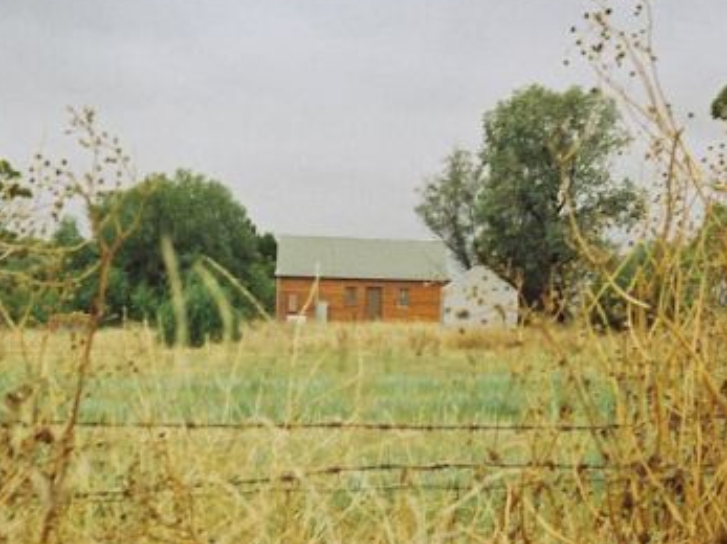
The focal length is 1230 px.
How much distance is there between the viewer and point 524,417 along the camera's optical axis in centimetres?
336

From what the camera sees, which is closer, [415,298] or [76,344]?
[76,344]

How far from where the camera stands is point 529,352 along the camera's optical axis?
3.61 m

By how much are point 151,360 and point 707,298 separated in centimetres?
148

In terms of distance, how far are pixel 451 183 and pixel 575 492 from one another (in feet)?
162

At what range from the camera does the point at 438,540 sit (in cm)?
282

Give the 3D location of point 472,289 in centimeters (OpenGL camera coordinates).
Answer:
(30, -5, -343)

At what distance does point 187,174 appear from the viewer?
54488 millimetres

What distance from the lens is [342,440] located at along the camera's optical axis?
13.2 ft

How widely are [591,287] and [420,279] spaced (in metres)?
51.5

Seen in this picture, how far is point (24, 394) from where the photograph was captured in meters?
2.61

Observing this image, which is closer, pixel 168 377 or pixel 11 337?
pixel 11 337

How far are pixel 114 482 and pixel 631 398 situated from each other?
1.56m

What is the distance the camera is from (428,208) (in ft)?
175

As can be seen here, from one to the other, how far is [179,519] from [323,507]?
0.43 meters

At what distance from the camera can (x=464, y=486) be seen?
6099 millimetres

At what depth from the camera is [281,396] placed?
1061 cm

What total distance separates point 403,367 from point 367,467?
10.8 m

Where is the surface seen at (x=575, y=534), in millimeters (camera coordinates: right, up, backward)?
(535, -665, -3142)

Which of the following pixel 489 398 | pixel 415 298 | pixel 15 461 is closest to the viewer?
pixel 15 461

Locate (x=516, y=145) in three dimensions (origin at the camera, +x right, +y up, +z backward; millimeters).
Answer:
(5449, 4523, -43834)

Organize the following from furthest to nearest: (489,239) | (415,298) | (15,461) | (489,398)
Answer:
(415,298), (489,239), (489,398), (15,461)

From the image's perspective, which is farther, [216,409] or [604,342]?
[216,409]
